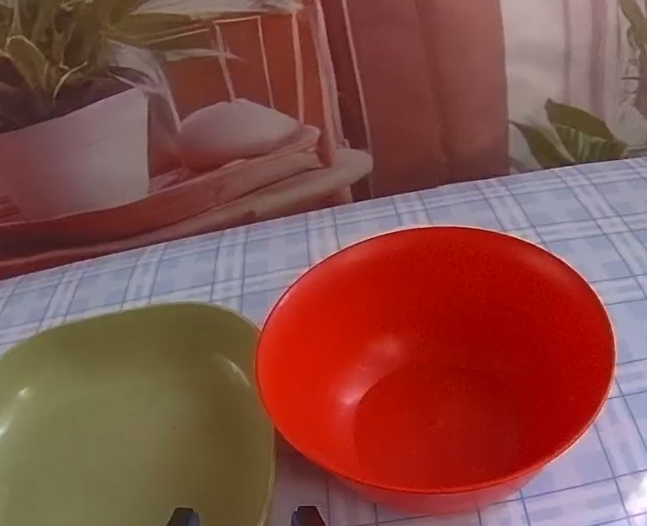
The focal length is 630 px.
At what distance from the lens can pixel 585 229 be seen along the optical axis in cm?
31.4

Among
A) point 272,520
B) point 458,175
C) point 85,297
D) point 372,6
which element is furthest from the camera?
point 458,175

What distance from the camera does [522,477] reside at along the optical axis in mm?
159

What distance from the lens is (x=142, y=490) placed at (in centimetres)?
20.1

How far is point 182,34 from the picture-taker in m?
0.41

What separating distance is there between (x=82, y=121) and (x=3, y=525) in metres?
0.31

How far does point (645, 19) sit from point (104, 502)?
0.48 m

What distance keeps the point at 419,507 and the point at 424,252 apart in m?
0.10

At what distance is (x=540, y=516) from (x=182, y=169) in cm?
36.1

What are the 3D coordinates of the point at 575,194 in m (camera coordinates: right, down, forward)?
(0.145, -0.043, 0.343)

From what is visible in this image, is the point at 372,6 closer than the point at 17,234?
Yes

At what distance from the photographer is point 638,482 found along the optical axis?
195 millimetres

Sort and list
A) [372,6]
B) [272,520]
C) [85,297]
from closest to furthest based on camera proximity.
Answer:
[272,520] → [85,297] → [372,6]

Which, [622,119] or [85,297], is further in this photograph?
[622,119]

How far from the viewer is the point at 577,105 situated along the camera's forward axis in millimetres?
468

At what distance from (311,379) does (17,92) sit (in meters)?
0.33

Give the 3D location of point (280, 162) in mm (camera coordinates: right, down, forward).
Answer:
(-32, -78, 479)

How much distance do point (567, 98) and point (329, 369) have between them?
34.7 cm

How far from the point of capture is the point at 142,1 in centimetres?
38.6

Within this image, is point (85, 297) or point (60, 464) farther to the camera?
point (85, 297)

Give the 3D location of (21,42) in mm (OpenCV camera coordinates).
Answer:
(-202, -163, 386)

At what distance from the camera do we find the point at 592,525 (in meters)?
0.19

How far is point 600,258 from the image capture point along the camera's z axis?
0.958 ft
